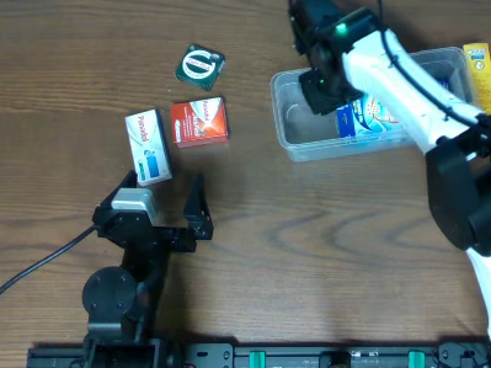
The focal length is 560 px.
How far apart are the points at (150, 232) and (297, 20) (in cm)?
33.6
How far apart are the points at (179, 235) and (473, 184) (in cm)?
35.3
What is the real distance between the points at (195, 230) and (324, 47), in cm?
28.1
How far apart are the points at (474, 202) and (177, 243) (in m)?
0.364
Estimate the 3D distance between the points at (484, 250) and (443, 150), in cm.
11.9
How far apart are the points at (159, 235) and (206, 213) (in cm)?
7.8
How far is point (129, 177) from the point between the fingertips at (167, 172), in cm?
5.0
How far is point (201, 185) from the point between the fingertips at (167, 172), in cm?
5.4
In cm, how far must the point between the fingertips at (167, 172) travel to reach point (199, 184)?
5.6
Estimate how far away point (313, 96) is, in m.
0.836
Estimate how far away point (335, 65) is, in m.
0.685
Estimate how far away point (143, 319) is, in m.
0.656
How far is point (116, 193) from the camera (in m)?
0.725
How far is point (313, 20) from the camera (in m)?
0.728
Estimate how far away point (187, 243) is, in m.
0.705
